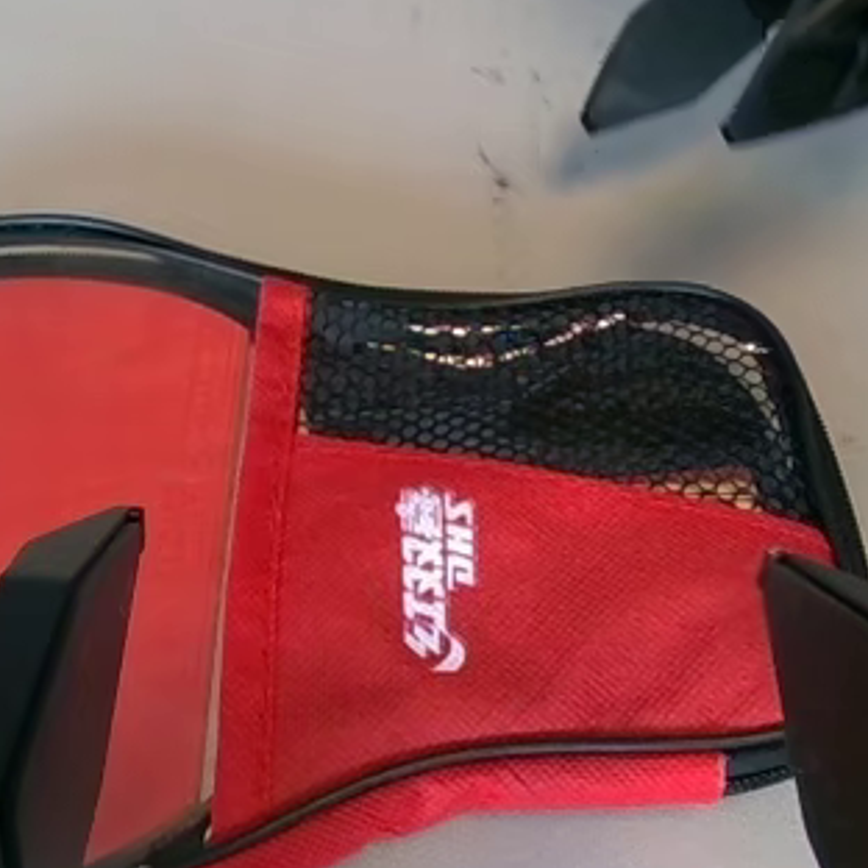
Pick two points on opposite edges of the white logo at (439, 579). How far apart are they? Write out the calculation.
Real size ≈ 1.4 cm
Opposite edges: (402, 581), (475, 578)
Size in pixels = √((475 − 402)² + (581 − 578)²) = 73 px
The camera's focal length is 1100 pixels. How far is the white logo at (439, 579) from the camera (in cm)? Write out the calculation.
Depth = focal length × real size / size in pixels = 1100 × 1.4 / 73 = 21.1 cm
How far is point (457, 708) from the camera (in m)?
0.202
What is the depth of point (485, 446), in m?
0.231
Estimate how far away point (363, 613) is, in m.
0.213
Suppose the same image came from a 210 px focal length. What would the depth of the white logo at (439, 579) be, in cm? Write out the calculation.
Depth = focal length × real size / size in pixels = 210 × 1.4 / 73 = 4.0 cm
